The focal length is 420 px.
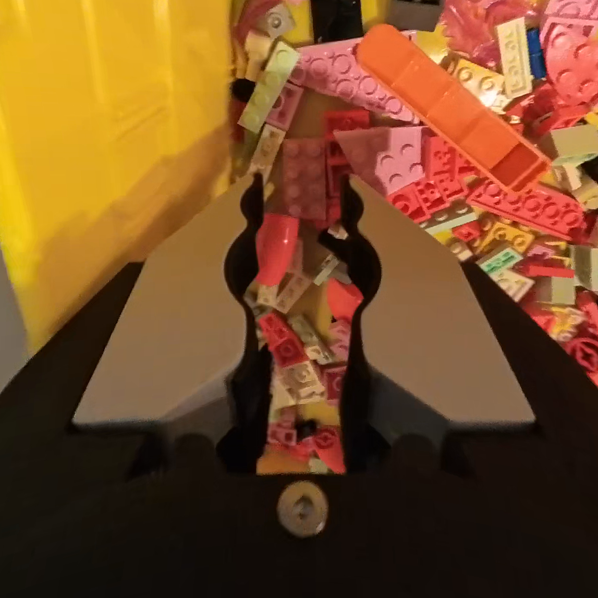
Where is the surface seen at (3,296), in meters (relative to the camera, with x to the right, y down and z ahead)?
(-0.153, -0.005, 0.226)

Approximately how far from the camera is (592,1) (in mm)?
110

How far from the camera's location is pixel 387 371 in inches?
2.90

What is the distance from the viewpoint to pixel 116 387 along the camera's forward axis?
0.072 m

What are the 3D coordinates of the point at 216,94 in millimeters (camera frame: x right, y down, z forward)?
(-27, -68, 127)

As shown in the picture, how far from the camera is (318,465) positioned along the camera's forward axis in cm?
27.0

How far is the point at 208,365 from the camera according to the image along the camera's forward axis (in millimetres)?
75

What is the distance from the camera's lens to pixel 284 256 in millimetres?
168

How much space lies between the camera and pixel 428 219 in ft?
0.530

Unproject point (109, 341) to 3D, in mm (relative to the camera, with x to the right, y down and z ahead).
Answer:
(-34, 6, 79)

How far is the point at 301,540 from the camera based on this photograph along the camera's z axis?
0.178 ft

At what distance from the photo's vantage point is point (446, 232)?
0.552ft
